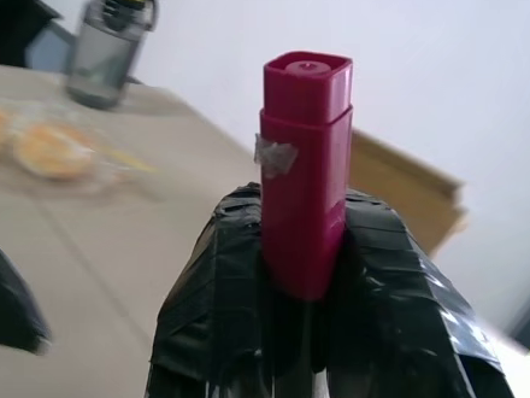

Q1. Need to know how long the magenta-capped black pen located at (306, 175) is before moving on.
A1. 3.4 centimeters

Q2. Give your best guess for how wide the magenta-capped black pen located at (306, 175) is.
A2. 1.2 centimeters

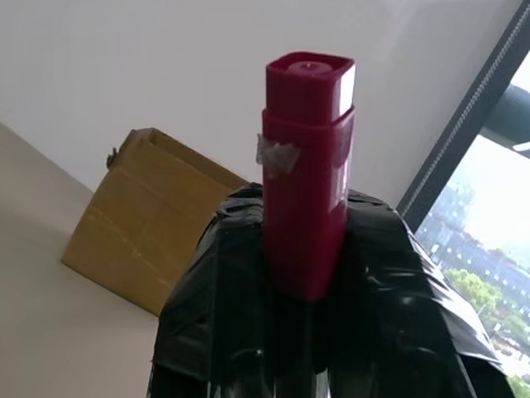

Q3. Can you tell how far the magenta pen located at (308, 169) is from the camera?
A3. 5.9 centimeters

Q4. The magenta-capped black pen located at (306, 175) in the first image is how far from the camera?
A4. 6.0 centimeters

